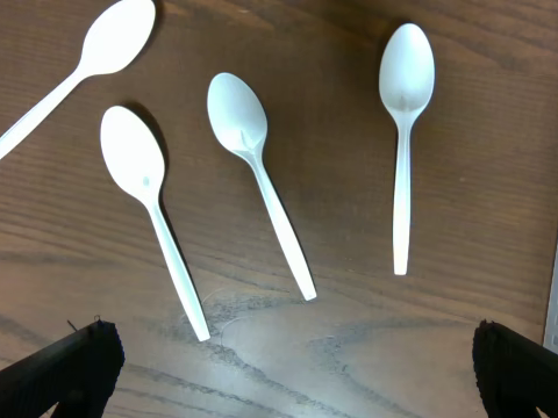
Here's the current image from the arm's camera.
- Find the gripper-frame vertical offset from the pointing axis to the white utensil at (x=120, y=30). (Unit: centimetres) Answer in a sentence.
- The up/down move of the end effector in its own frame that lines it up with the white utensil at (x=120, y=30) is 7.0 centimetres up.
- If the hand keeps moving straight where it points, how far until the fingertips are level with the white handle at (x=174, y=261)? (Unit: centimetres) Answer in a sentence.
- The gripper's remaining advance to be level with the white handle at (x=174, y=261) is 14.8 centimetres.
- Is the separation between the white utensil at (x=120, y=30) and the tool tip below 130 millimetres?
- No
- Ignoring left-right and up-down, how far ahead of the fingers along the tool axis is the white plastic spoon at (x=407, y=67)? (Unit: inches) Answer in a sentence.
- The axial distance from the jaws to the white plastic spoon at (x=407, y=67) is 7.8 inches.
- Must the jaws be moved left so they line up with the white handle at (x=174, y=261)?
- Yes
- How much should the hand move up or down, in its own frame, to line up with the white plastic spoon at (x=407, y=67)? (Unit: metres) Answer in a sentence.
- The up/down offset of the white plastic spoon at (x=407, y=67) from the tool axis, in the gripper's frame, is 0.047 metres up.
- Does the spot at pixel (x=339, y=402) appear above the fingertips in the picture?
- No.
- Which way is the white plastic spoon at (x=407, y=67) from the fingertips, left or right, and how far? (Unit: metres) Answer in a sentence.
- Compared with the fingertips, the white plastic spoon at (x=407, y=67) sits off to the side by 0.077 metres right.
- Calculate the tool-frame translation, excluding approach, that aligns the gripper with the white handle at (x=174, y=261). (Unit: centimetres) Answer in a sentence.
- Aligning the claw with the white handle at (x=174, y=261) in the end effector's frame takes 8.1 centimetres left and 7.5 centimetres down.
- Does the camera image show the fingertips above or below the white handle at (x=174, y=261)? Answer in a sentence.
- In the camera image, the fingertips are below the white handle at (x=174, y=261).
